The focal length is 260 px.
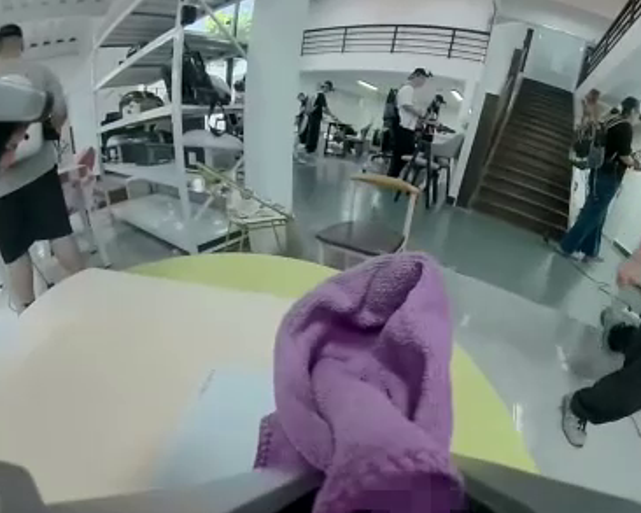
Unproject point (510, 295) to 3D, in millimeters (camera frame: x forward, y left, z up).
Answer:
(1194, -1028, -172)

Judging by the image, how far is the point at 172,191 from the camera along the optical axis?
3.165 m

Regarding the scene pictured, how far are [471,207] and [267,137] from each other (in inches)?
94.13

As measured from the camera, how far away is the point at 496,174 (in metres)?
3.029

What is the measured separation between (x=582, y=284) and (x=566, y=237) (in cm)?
107.9

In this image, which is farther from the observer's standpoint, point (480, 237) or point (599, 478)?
point (480, 237)

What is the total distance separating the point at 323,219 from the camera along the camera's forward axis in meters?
2.714

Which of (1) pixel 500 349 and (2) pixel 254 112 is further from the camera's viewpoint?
(2) pixel 254 112

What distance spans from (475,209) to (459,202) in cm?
21.4

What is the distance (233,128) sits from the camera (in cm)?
188.5

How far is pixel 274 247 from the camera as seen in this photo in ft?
6.721

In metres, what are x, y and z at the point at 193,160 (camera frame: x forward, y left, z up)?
(1.741, 0.832, 0.640)

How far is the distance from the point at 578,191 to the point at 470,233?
2.513 metres

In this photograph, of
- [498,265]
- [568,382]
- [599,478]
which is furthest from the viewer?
[498,265]

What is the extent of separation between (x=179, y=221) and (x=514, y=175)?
12.544ft

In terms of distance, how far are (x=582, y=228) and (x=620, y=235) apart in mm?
2241

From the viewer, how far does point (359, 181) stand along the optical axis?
147.4 centimetres

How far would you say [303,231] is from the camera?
2.432m

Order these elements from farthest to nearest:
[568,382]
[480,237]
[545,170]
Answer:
1. [545,170]
2. [480,237]
3. [568,382]

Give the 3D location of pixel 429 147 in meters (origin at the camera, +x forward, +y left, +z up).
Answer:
(2.340, -0.970, 1.061)

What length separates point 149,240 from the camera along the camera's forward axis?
2.354 meters

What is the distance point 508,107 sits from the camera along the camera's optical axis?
12.431 feet

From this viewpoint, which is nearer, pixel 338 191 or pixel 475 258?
pixel 475 258
